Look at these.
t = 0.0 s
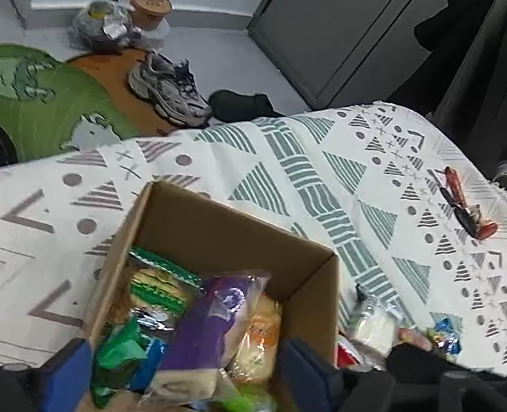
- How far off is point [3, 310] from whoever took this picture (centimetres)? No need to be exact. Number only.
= 28
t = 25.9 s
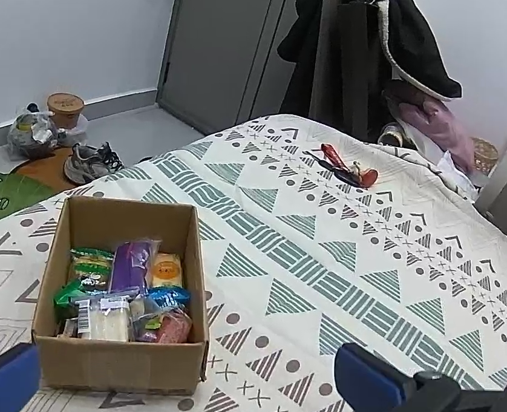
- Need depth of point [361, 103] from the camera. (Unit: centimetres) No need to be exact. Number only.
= 101
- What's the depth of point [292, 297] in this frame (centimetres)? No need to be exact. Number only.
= 58
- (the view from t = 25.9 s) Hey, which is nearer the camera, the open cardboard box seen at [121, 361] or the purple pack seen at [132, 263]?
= open cardboard box
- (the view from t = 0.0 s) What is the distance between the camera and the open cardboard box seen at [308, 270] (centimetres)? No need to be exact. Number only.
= 35
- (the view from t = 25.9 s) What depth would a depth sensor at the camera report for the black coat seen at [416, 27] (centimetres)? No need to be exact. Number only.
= 101
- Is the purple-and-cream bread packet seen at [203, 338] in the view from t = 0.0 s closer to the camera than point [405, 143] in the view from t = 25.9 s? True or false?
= True.
